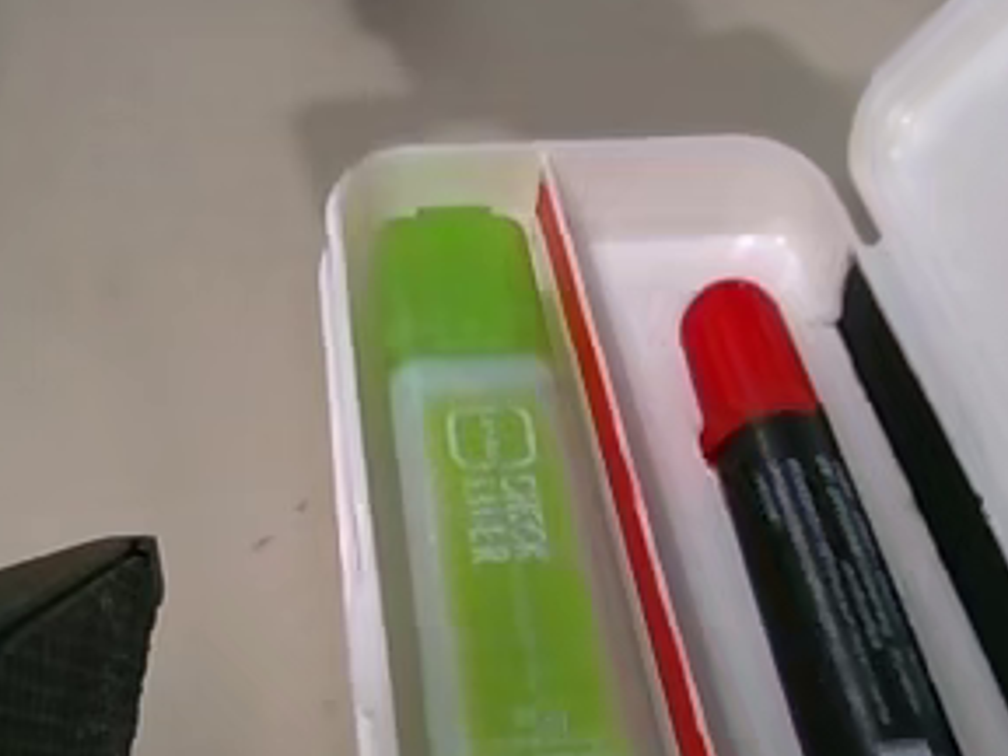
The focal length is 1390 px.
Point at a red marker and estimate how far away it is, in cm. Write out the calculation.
Location: (852, 687)
Edge pixels: (800, 733), (930, 682)
Apparent size = √((930 − 800)² + (733 − 682)²) = 140 px
Actual size ≈ 1.8 cm
Distance = focal length × actual size / apparent size = 1390 × 1.8 / 140 = 17.9 cm
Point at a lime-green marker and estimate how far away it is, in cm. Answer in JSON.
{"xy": [512, 547], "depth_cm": 19.2}
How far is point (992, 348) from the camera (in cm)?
22.3
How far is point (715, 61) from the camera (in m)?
0.298
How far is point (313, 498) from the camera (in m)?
0.213
